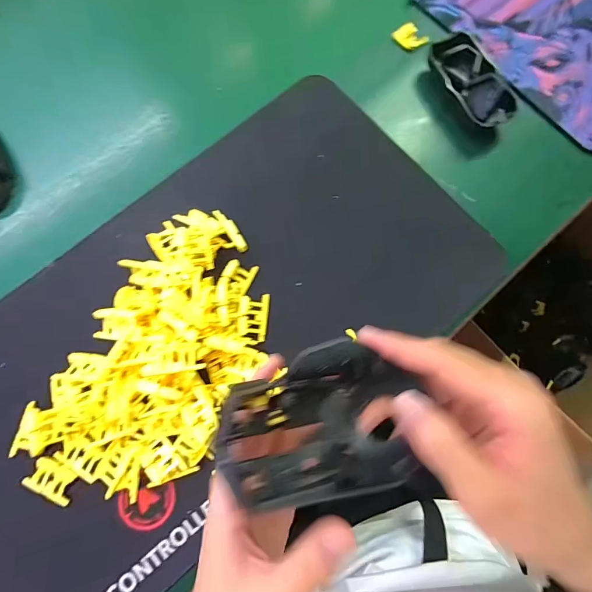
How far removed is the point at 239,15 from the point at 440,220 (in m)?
0.608

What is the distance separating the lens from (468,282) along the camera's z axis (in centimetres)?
37.4

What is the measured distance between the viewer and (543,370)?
2.930 ft

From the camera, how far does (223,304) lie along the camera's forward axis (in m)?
0.315

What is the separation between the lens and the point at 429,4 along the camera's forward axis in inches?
15.85

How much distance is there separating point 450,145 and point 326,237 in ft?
0.579

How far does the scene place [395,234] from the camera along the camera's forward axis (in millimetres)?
423

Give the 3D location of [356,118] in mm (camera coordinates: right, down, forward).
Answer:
(70, -202, 393)

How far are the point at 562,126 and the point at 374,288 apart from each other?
0.873 ft

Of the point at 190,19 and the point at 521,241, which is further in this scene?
the point at 190,19

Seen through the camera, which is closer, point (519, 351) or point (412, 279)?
point (412, 279)

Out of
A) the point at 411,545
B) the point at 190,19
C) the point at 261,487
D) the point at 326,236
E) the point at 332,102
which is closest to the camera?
the point at 261,487

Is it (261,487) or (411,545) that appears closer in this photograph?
(261,487)

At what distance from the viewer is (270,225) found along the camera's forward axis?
45.6 cm

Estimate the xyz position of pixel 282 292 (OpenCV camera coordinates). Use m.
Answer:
(-0.018, -0.005, 0.471)

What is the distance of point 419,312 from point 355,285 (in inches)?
3.46

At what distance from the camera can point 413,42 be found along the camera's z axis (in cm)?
38.8

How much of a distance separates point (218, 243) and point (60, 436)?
217mm

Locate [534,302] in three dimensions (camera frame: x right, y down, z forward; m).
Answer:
(0.609, 0.016, 0.870)

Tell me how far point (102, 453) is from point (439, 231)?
1.304ft

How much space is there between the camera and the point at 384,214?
0.422 metres

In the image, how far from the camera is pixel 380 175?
1.343 ft

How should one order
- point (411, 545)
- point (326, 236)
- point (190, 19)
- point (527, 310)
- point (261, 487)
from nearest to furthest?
point (261, 487)
point (411, 545)
point (326, 236)
point (190, 19)
point (527, 310)
